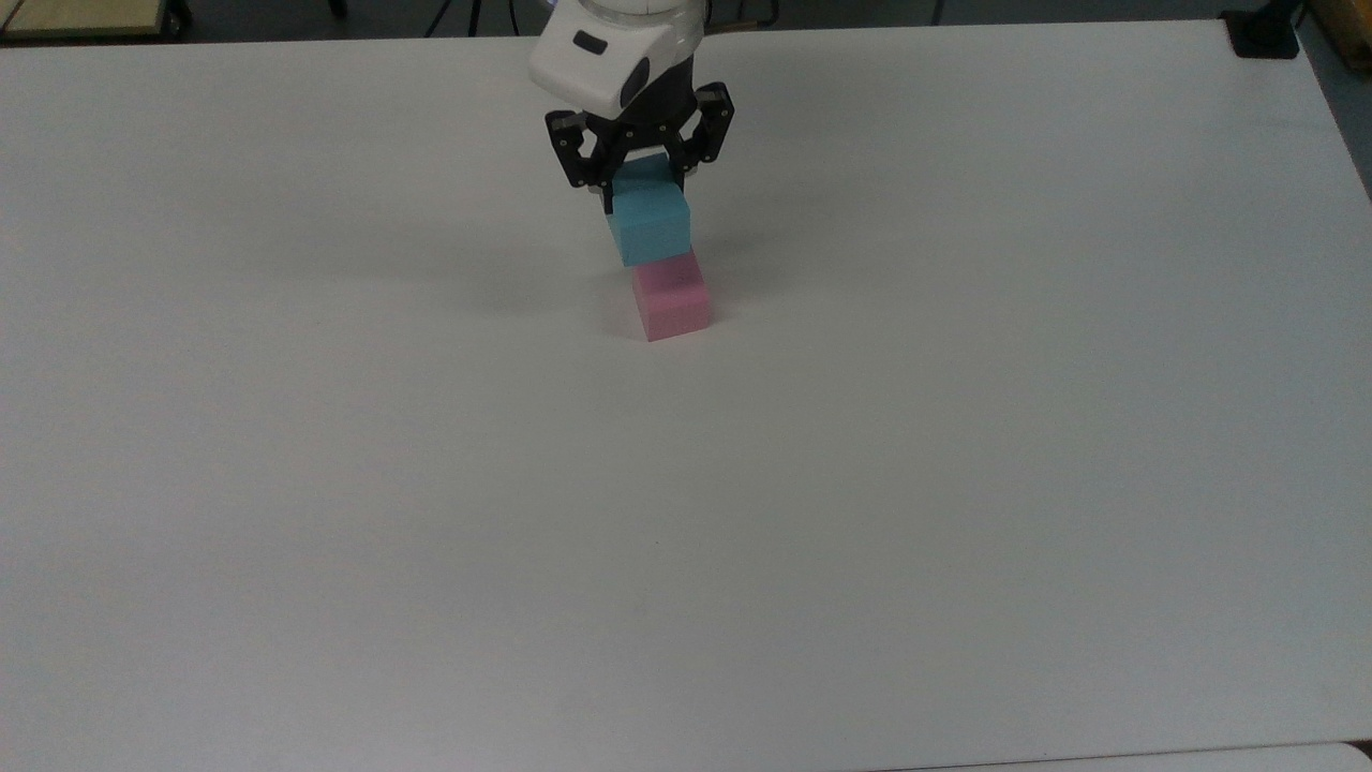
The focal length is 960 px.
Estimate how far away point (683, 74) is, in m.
0.65
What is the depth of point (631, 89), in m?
0.59
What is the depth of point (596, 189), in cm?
76.1
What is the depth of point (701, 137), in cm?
75.7
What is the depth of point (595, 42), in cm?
58.3
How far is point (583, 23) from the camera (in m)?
0.59
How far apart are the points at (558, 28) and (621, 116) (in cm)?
8.9
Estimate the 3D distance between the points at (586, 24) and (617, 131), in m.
0.12
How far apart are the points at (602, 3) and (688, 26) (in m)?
0.06
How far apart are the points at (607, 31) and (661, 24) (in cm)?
3.4
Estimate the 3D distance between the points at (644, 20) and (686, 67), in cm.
6.9
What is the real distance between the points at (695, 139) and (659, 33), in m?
0.18
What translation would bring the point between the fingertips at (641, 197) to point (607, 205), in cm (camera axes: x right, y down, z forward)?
-2.7, 1.0, -2.0
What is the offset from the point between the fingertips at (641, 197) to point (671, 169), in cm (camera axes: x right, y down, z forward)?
2.5, -2.0, -1.5
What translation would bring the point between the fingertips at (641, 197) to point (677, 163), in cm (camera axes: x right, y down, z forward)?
3.1, -1.8, -4.4
